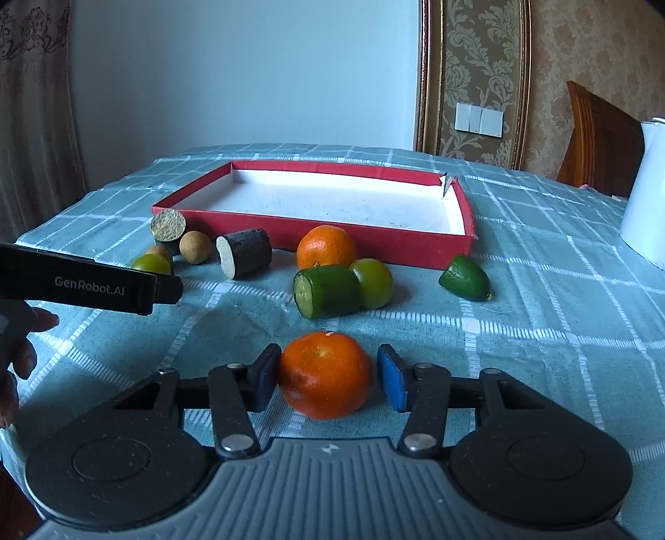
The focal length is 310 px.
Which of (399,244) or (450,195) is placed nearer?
(399,244)

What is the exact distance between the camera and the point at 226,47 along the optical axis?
72.9cm

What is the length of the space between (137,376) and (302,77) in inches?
36.59

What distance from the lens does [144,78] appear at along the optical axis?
74.5 centimetres

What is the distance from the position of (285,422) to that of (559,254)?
333 millimetres

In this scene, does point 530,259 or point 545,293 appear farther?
point 530,259

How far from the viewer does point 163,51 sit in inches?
27.68

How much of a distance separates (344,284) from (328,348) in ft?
0.223

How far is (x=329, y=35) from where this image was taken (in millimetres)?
725

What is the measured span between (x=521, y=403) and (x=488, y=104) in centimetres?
101.2

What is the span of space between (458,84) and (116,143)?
1.167 metres

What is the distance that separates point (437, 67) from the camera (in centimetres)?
71.1

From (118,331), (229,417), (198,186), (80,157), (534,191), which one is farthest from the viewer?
(80,157)

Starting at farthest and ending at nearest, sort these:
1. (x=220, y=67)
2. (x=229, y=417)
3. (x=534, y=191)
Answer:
(x=220, y=67)
(x=534, y=191)
(x=229, y=417)

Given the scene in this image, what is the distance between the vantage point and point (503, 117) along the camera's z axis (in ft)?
2.602

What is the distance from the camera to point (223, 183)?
413mm

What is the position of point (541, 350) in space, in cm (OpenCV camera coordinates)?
(14.2, 5.0, 17.0)

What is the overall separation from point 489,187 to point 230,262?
445mm

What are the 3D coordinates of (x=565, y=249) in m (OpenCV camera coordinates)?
(0.283, -0.033, 0.295)

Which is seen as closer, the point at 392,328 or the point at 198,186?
the point at 392,328

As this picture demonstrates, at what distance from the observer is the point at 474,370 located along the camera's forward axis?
6.35 inches

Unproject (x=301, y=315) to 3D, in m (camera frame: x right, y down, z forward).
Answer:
(-0.019, 0.025, 0.201)

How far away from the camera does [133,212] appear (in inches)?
14.50
